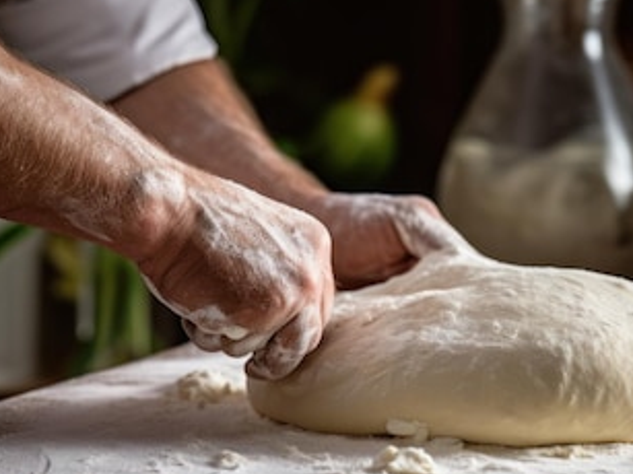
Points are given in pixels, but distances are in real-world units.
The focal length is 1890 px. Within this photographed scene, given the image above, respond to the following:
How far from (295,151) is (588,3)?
120 centimetres

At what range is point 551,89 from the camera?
2433mm

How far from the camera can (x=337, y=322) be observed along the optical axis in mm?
1721

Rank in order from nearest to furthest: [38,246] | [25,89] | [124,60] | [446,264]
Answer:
1. [25,89]
2. [446,264]
3. [124,60]
4. [38,246]

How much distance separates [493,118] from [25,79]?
41.8 inches

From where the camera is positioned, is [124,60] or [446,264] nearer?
[446,264]

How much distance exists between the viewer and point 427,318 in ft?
5.40

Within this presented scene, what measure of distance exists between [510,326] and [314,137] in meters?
2.22

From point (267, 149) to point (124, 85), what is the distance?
7.5 inches

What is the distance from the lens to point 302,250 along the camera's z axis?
1632mm

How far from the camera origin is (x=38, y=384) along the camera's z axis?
3.68 metres

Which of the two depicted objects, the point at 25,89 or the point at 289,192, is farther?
the point at 289,192

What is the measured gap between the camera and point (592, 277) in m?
1.75

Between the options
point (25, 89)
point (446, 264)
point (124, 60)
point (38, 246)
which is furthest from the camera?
point (38, 246)

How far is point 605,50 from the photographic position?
2.46 metres

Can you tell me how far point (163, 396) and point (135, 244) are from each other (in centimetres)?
25

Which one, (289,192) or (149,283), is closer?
(149,283)

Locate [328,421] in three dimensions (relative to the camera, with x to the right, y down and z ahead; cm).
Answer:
(1, 16, 160)

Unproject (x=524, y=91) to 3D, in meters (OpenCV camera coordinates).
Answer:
(0.27, -0.19, 2.45)

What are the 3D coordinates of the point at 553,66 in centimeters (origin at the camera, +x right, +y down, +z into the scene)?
(31, -22, 245)

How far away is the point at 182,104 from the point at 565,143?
0.52 m

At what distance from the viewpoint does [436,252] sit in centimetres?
189

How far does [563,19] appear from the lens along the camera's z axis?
244 centimetres
